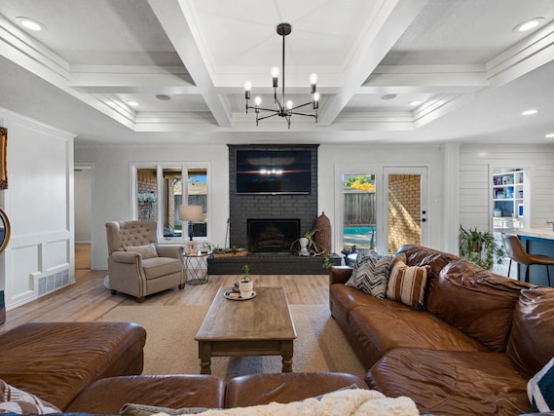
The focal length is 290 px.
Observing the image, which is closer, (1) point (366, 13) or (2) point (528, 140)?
(1) point (366, 13)

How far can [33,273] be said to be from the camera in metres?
3.73

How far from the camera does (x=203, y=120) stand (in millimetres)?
4463

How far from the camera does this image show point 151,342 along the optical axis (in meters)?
2.52

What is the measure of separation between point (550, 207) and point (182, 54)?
23.1 ft

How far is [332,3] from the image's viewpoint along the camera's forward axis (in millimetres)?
2040

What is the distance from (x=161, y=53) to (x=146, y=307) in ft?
9.05

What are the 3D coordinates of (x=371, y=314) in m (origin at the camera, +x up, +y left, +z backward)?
(-0.78, -0.69, -2.13)

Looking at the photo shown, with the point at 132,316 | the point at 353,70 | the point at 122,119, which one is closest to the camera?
the point at 353,70

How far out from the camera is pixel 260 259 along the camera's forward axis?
16.5 feet

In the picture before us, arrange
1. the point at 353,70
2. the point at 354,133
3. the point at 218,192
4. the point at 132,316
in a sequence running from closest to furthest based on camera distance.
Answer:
1. the point at 353,70
2. the point at 132,316
3. the point at 354,133
4. the point at 218,192

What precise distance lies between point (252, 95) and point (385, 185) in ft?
11.0

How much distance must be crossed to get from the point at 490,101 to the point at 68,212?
596cm

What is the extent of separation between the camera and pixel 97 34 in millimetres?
2283

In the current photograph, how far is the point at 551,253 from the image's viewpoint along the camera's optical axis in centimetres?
370

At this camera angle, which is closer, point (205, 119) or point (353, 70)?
point (353, 70)

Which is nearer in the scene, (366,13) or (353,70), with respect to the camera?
(366,13)

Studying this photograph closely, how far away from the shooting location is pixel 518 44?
254 cm

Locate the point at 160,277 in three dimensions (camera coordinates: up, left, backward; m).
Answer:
(-0.92, 1.55, -3.76)

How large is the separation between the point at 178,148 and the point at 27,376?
4.71 metres

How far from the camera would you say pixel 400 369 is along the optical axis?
1419 millimetres

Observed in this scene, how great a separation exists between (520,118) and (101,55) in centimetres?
505

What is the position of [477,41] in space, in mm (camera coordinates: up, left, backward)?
(1411, -1695, -2484)
